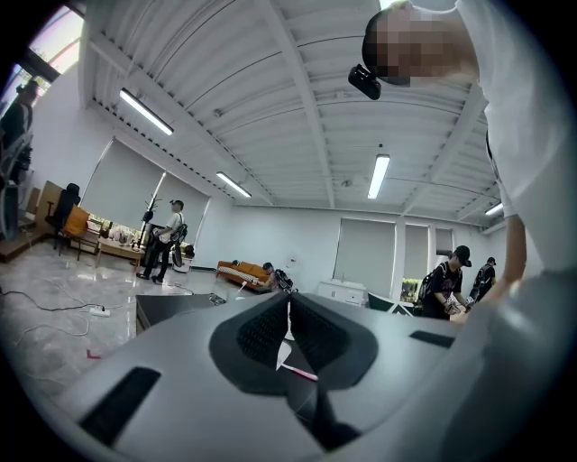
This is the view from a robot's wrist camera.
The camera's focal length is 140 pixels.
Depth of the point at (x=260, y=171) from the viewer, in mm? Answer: roughly 3045mm
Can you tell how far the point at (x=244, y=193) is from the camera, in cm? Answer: roughly 352cm
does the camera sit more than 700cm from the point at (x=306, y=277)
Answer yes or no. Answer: no
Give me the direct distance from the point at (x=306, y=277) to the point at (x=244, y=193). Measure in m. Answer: roughly 2.83m
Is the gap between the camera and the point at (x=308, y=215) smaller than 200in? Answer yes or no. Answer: yes
